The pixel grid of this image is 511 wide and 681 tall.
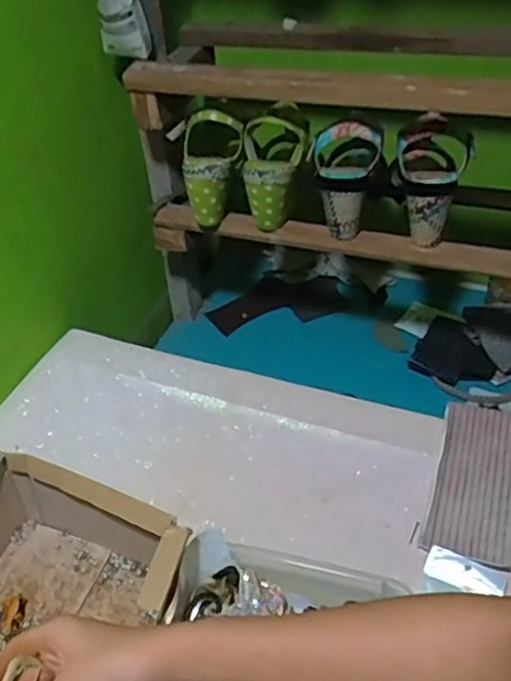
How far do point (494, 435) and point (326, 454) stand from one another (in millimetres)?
182

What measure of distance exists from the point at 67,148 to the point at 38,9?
17.4 cm

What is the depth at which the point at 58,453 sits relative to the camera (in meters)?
0.74

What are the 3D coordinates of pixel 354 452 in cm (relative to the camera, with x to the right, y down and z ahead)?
(10.7, 12.3, 70.8)

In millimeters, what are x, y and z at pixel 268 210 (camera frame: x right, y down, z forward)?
(16, -167, 836)

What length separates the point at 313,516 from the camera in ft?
2.15

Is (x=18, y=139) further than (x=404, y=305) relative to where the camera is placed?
No

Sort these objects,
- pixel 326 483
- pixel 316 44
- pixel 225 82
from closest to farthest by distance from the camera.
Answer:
pixel 326 483 → pixel 225 82 → pixel 316 44

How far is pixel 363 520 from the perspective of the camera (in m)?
0.65

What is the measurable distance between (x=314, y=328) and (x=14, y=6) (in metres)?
0.64

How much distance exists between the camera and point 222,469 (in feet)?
2.32

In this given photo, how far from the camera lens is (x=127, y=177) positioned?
0.96 metres

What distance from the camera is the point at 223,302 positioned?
118.3 centimetres

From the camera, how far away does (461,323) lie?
1063 mm

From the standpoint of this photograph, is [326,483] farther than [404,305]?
No

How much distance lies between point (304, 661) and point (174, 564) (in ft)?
0.53

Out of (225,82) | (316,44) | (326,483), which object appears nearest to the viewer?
(326,483)

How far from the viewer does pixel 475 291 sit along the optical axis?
3.775 feet

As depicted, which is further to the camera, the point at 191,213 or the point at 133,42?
the point at 191,213

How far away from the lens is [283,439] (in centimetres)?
73.1

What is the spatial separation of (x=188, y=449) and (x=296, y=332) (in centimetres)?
42.4

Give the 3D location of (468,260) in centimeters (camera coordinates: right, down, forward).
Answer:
(25.7, -9.6, 80.0)

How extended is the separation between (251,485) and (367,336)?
44.8 cm
